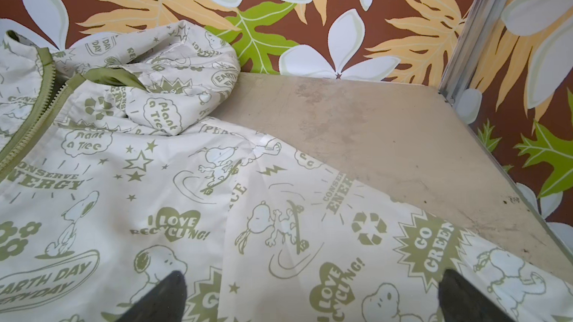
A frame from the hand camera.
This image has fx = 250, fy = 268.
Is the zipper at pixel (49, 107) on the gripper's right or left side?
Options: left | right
left

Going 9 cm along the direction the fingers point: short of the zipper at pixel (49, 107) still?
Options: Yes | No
Yes

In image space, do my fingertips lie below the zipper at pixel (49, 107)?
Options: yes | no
yes

